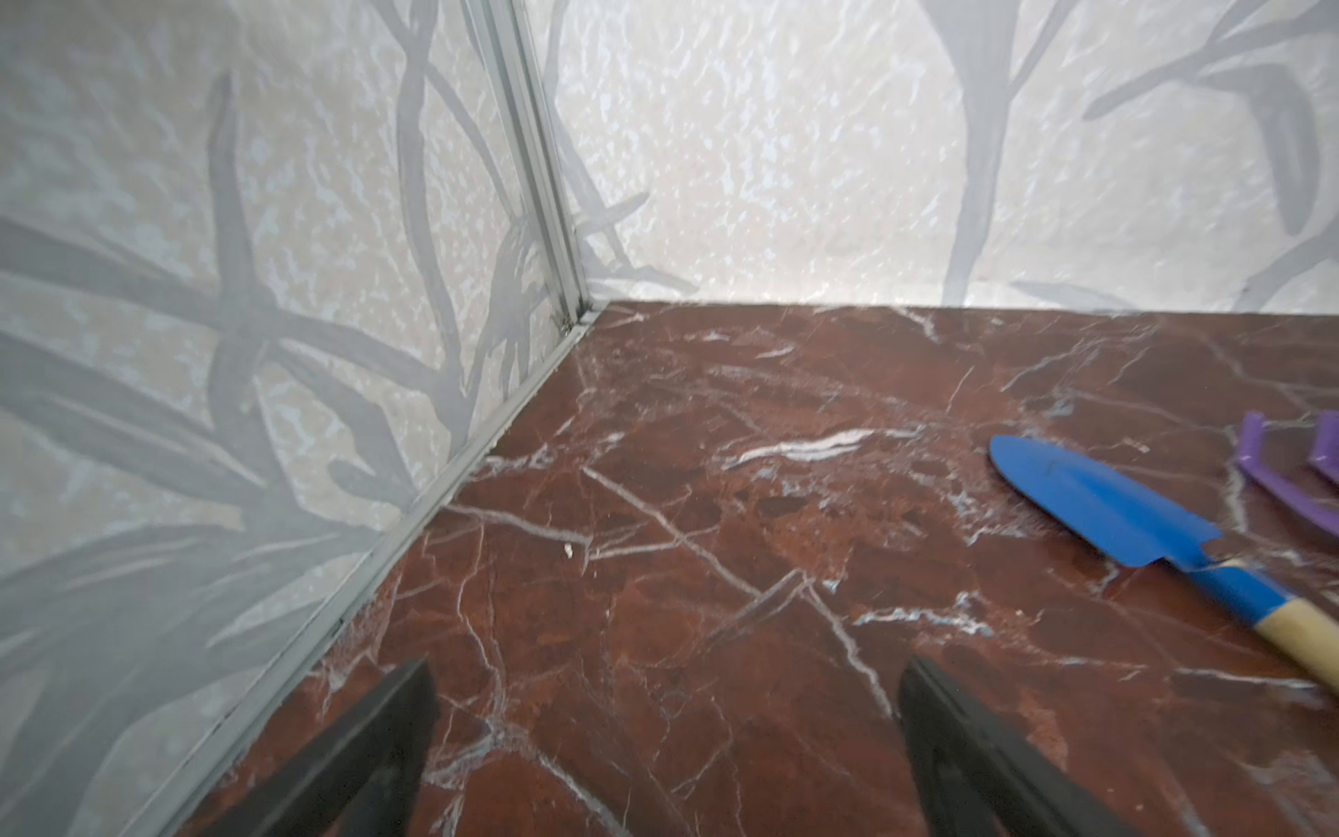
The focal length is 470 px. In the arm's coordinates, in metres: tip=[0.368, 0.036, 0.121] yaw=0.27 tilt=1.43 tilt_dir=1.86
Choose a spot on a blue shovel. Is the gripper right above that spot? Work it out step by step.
Blue shovel: at (1110, 521)
Where the gripper would land: below the picture
Offset right in the picture ≈ 0.199 m
Offset up in the picture ≈ 0.103 m
Picture right, in the arm's axes = (cos(yaw), sin(yaw)) = (cos(0.27), sin(0.27)) = (0.964, 0.267)
Picture up, in the arm's axes = (-sin(yaw), cos(yaw)) = (-0.267, 0.964)
Move = offset right × picture right + offset up × picture up = 0.199 × (0.964, 0.267) + 0.103 × (-0.267, 0.964) = (0.164, 0.152) m
Target = tip + move = (0.368, 0.036) + (0.164, 0.152) = (0.532, 0.188) m
Distance to move = √(0.164² + 0.152²) = 0.224 m
Lined up (within 0.02 m)? 0.224 ≥ 0.02, so no
